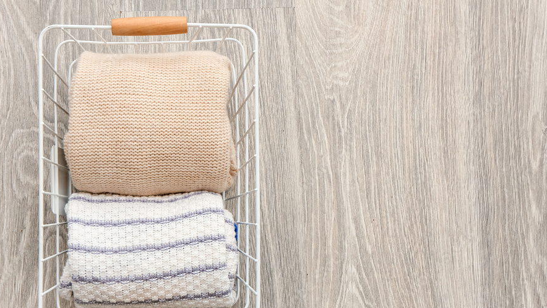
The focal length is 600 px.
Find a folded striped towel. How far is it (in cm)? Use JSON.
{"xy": [150, 252], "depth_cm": 63.6}
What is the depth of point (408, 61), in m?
0.76
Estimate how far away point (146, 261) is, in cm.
63.5
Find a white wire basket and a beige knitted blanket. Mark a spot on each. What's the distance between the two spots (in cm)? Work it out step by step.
White wire basket: at (60, 181), depth ≈ 67.5 cm
Beige knitted blanket: at (150, 124), depth ≈ 61.7 cm
Gap across the image ≈ 12.7 cm
Depth gap = 67.5 − 61.7 = 5.8 cm
Total distance = √(gap across the image² + depth gap²) = √(12.7² + 5.8²) = 14.0 cm
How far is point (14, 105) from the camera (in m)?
0.73
